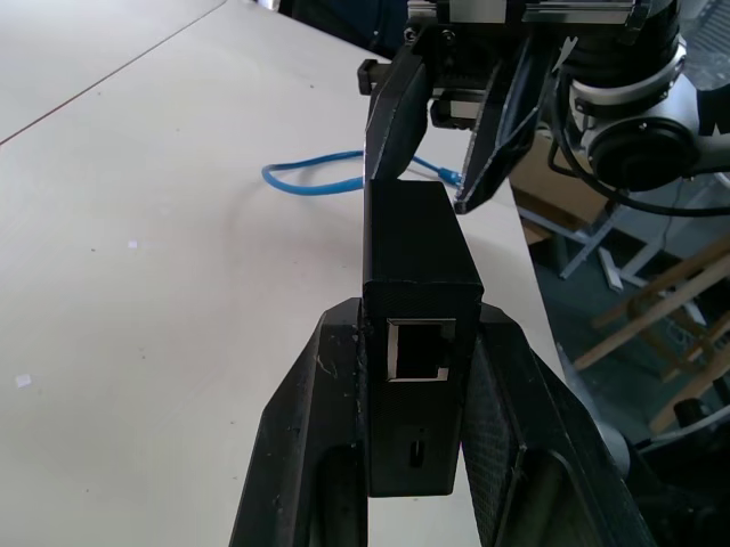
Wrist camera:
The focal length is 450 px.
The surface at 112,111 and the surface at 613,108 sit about 32.7 centimeters from each other.
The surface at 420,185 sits 11.1 centimeters from the camera.
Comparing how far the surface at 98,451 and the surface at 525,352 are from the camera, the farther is the surface at 98,451.
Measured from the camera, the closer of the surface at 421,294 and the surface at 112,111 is the surface at 421,294.
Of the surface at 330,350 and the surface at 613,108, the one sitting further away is the surface at 613,108.
